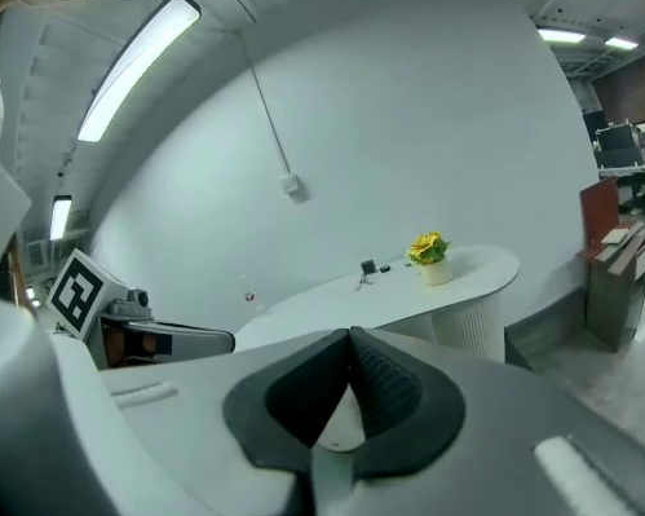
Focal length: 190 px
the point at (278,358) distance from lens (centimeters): 8.5
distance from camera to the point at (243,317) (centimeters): 135.9
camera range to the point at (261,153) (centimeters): 99.6
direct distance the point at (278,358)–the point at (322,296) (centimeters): 86.5
